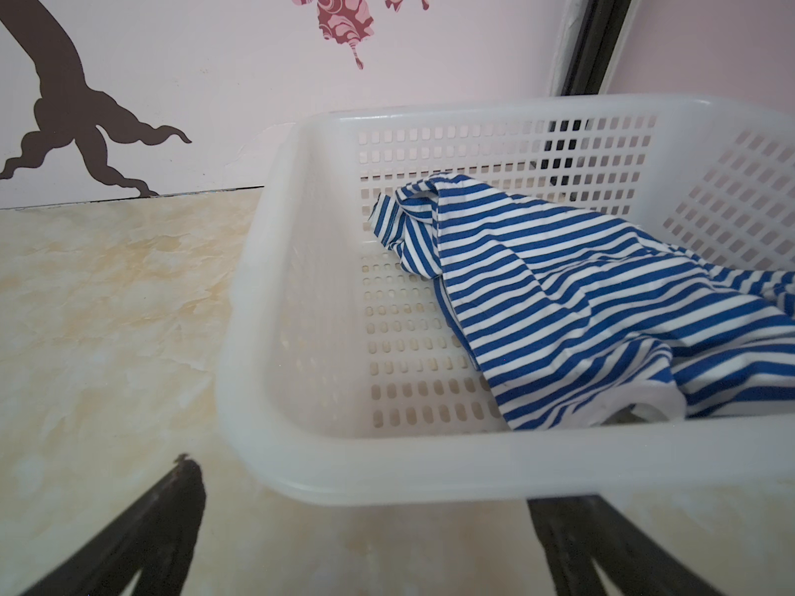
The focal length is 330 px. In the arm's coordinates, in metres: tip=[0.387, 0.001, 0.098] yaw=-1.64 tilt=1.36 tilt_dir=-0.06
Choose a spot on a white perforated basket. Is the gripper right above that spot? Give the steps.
White perforated basket: at (417, 464)
Where the gripper would land: (361, 474)
Gap right in the picture ≈ 0.014 m
Gap up in the picture ≈ -0.006 m, after correcting for the viewing angle (in raw pixels, the point is above the landing spot)
Picture right, in the arm's axes = (cos(yaw), sin(yaw)) = (cos(-1.64), sin(-1.64)) = (-0.069, -0.998)
Picture up, in the arm's axes = (-sin(yaw), cos(yaw)) = (0.998, -0.069)
Move = gap right · picture right + gap up · picture up = 0.014 · (-0.069, -0.998) + (-0.006) · (0.998, -0.069) = (-0.007, -0.014) m
Target = tip + move = (0.387, 0.001) + (-0.007, -0.014) = (0.380, -0.013) m
Length of the move = √((-0.007)² + (-0.014)²) = 0.016 m
Lined up (within 0.02 m)? 0.016 < 0.02, so yes
